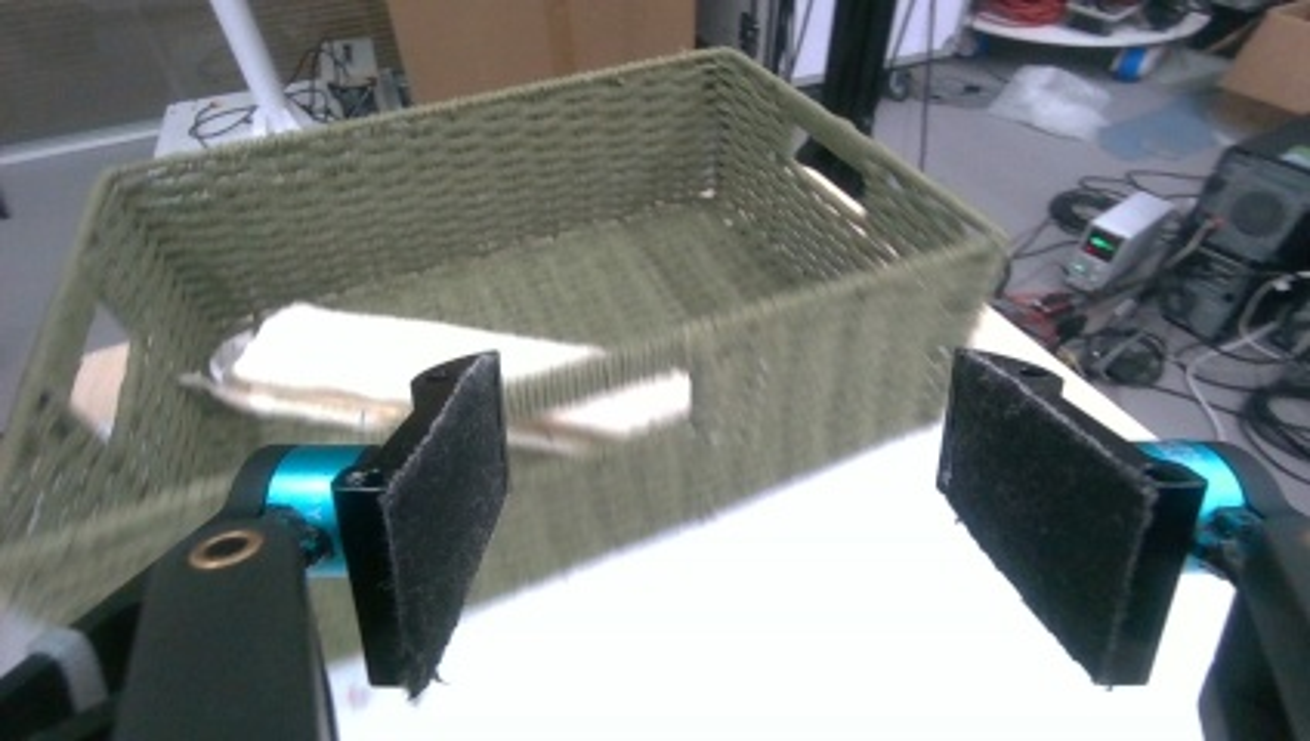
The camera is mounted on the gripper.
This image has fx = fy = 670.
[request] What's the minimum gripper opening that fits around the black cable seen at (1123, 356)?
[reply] Roughly 151 mm
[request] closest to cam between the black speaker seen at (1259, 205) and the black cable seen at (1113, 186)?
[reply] The black speaker
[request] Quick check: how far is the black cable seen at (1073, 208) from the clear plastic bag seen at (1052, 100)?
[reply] Roughly 619 mm
